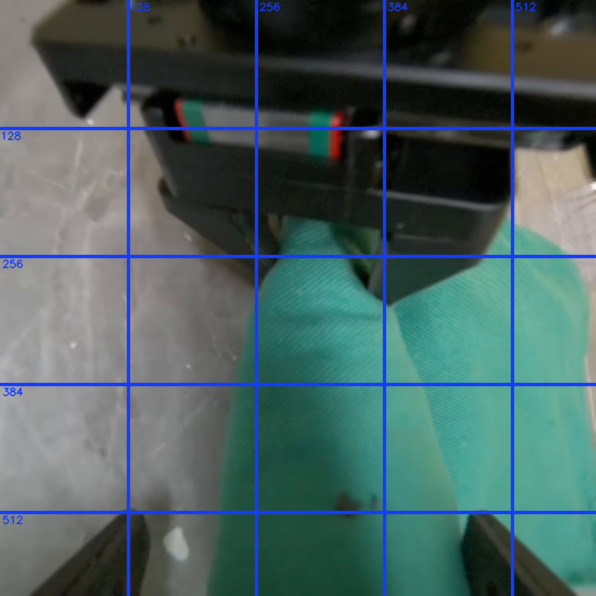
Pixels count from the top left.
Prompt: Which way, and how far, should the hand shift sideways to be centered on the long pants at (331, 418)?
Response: right 0.9 centimetres

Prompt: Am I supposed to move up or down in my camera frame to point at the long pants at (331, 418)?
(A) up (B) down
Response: A

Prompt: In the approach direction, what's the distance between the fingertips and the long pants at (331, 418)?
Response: 1.1 centimetres

